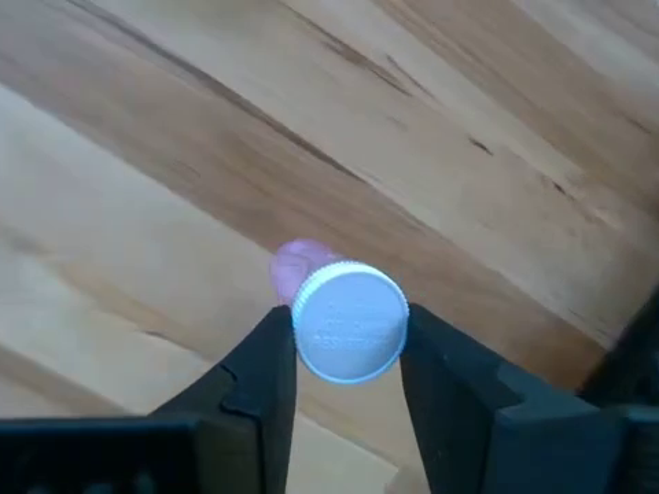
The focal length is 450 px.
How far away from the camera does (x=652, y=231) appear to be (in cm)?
20.1

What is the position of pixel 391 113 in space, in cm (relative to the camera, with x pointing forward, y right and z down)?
(17.3, 2.4, -5.2)

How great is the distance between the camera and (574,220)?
0.19 m

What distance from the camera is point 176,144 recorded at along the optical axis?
0.535 feet

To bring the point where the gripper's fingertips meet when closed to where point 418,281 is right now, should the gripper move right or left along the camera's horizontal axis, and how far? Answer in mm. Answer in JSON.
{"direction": "right", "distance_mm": 32}

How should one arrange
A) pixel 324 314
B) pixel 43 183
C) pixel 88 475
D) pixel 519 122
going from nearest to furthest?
1. pixel 88 475
2. pixel 324 314
3. pixel 43 183
4. pixel 519 122

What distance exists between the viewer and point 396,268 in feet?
0.61

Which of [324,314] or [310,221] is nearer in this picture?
[324,314]

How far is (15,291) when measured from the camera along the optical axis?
16.4cm

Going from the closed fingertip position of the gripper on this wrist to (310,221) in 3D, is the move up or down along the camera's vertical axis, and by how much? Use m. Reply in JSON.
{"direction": "up", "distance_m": 0.028}

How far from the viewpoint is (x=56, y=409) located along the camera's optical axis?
0.17 meters

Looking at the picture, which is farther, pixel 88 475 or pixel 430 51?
pixel 430 51

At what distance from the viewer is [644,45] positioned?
184 millimetres

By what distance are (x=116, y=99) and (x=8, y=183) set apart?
1.98 inches

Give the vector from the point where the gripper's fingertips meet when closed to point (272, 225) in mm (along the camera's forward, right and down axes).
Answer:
(65, -28, -27)

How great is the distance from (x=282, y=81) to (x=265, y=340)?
114 mm

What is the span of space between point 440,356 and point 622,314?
0.17 m

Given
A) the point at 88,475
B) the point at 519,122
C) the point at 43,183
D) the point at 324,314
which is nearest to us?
the point at 88,475

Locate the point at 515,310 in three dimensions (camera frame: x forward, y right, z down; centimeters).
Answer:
(19.8, 8.1, 2.8)

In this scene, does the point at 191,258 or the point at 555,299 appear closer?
the point at 191,258

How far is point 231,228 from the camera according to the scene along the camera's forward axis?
0.565 ft

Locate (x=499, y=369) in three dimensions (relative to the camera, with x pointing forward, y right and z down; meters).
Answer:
(0.073, 0.027, 0.020)

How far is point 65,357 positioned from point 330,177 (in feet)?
0.42

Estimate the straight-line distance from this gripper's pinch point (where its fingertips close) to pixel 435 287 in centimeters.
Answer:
9.0

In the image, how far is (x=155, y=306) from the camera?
173 millimetres

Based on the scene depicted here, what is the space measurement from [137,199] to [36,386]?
0.286ft

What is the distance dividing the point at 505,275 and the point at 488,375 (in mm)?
134
